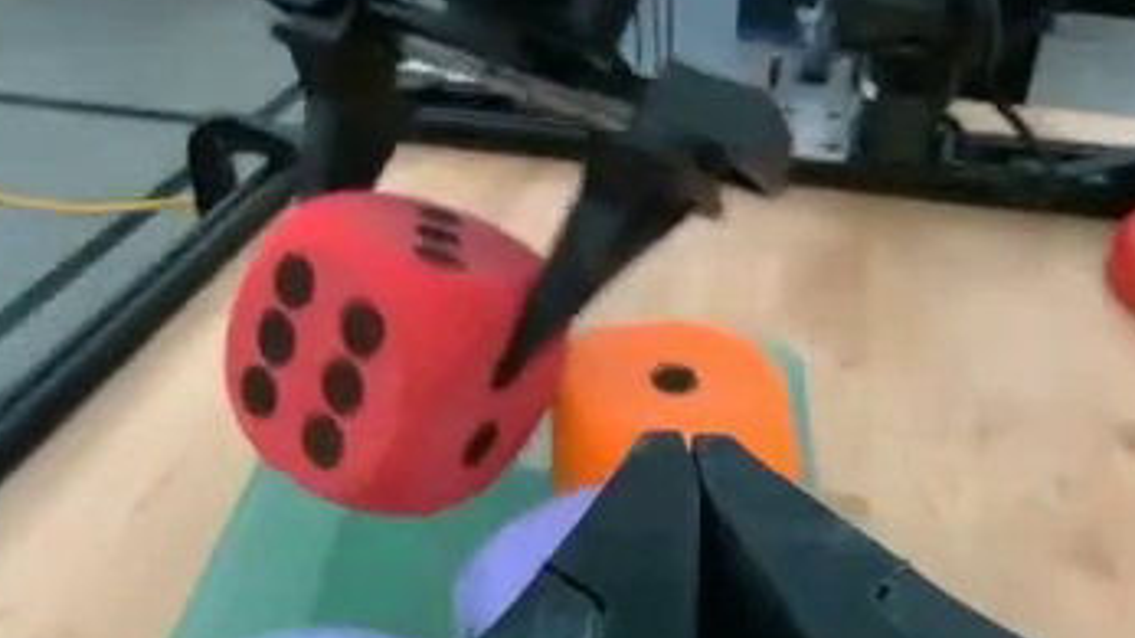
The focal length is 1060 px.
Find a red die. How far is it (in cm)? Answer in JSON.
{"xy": [387, 279], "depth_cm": 30.3}
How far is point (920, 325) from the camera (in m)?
0.541
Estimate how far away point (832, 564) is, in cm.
7.5
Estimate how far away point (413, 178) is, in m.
0.677
